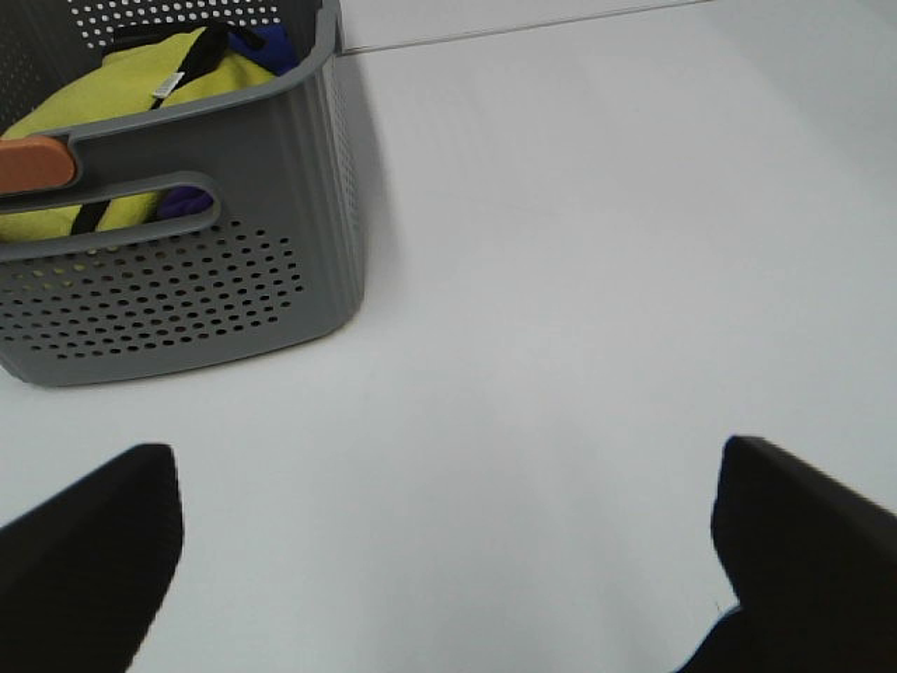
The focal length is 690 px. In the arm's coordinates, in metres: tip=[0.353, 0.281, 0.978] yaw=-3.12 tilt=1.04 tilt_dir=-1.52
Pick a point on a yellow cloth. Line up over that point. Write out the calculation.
Yellow cloth: pixel (142, 84)
Spot straight below the gripper: below the picture
Error right in the picture ≈ -0.207 m
Error up in the picture ≈ 0.356 m
Picture right, in the arm's axes = (cos(yaw), sin(yaw)) = (cos(-3.12), sin(-3.12)) = (-1.000, -0.022)
Picture up, in the arm's axes = (-sin(yaw), cos(yaw)) = (0.022, -1.000)
Move = error right · picture right + error up · picture up = -0.207 · (-1.000, -0.022) + 0.356 · (0.022, -1.000) = (0.215, -0.351) m
New position = tip + move = (0.353, 0.281) + (0.215, -0.351) = (0.568, -0.070) m
Length of the move = √(0.215² + (-0.351)²) = 0.412 m
Already lined up (within 0.02 m)? 0.412 ≥ 0.02, so no
